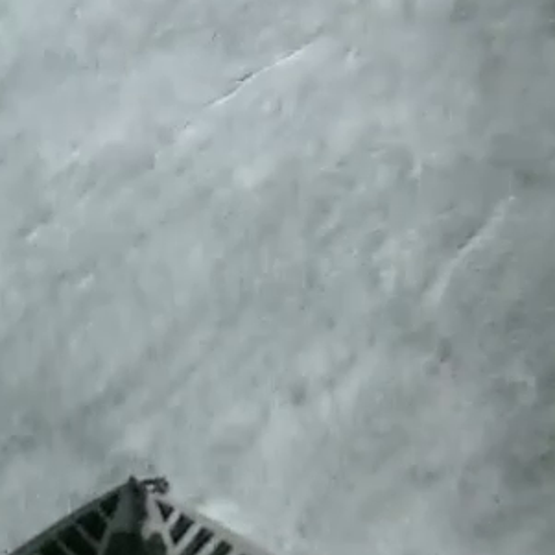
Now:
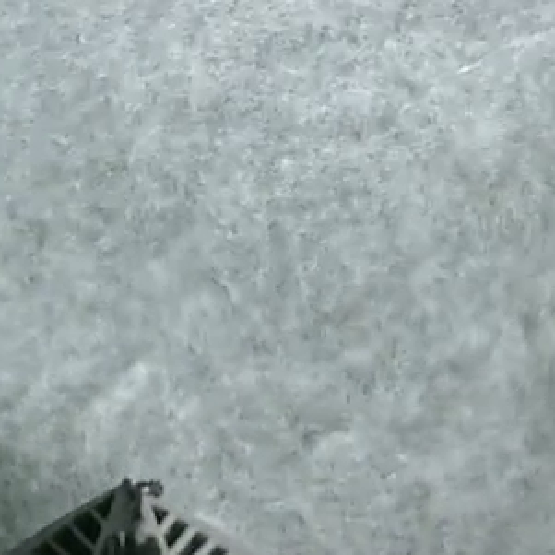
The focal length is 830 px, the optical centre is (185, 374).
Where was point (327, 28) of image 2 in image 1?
[70, 51]
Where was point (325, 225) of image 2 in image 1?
[83, 304]
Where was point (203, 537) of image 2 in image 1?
on the gripper
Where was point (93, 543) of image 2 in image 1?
on the gripper
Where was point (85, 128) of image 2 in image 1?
out of view
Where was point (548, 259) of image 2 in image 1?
[307, 329]
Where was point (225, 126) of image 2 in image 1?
out of view
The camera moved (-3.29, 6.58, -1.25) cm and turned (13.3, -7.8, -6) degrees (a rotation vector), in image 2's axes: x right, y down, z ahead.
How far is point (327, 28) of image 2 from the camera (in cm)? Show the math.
Match in image 1: (70, 51)
Lens distortion: small
With the camera's turn undone = (70, 51) rotated by (-13.3, 7.8, 6) degrees = (210, 256)
Disparity in y = 256 - 28 = 228 px
Pixels from centre = 256 - 374 = -118 px
Depth = (focal length * move down - pixels from centre * move ahead) / disparity = (830 * 6.58 - (-118) * (-1.25)) / 228 = (5461.4 - 147.5) / 228 = 5313.9 / 228 = 23.3 cm
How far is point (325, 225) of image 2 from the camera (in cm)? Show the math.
Match in image 1: (83, 304)
Lens distortion: small
With the camera's turn undone = (83, 304) rotated by (-13.3, 7.8, 6) degrees = (194, 493)
Disparity in y = 493 - 225 = 268 px
Pixels from centre = 493 - 374 = 119 px
Depth = (focal length * move down - pixels from centre * move ahead) / disparity = (830 * 6.58 - 119 * (-1.25)) / 268 = (5461.4 - (-148.75)) / 268 = 5610.15 / 268 = 20.9 cm
